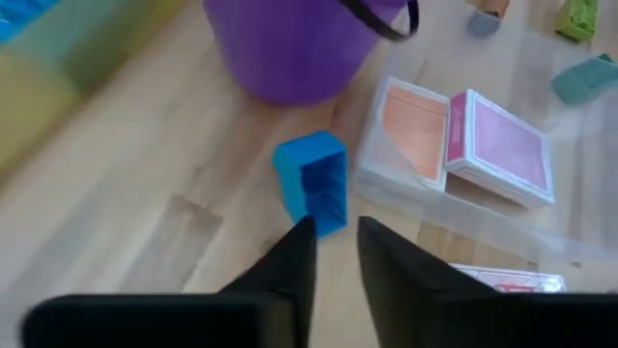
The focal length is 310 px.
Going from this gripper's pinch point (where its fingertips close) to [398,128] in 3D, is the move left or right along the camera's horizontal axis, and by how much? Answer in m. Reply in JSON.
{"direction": "right", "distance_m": 0.058}

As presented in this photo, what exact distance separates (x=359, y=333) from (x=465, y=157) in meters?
0.14

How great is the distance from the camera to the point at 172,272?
0.643ft

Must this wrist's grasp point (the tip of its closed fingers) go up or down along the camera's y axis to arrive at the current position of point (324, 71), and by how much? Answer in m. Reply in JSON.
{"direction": "up", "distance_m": 0.088}

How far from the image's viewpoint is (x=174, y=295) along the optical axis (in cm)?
3.6

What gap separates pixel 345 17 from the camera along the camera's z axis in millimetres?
154

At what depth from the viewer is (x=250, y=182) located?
0.23 m

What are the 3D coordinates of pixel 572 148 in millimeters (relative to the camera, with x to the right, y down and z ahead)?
(252, -28, 298)

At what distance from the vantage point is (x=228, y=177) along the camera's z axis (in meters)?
0.23

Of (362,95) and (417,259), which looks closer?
(417,259)

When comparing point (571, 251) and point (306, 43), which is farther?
point (571, 251)

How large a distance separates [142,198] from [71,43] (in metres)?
0.12

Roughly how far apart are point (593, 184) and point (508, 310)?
0.34 metres

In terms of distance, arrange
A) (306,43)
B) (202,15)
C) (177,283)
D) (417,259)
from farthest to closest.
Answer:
(202,15) → (177,283) → (306,43) → (417,259)

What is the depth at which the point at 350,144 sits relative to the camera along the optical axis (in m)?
0.26

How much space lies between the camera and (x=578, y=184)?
0.925 feet

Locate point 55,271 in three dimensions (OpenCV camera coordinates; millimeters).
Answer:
(-153, 56, 185)

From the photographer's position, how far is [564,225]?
0.859ft

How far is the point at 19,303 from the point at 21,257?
0.03 meters

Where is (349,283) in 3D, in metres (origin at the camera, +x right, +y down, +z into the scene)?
(0.026, 0.072, 0.212)

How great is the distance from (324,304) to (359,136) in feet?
0.44

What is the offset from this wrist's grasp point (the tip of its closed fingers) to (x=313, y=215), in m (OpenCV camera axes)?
(-0.009, 0.006, 0.094)

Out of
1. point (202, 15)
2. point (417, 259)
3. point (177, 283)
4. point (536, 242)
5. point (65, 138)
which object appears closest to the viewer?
point (417, 259)

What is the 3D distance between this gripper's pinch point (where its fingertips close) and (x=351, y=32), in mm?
114

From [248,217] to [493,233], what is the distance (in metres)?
0.19

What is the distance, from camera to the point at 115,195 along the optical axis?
20.8 cm
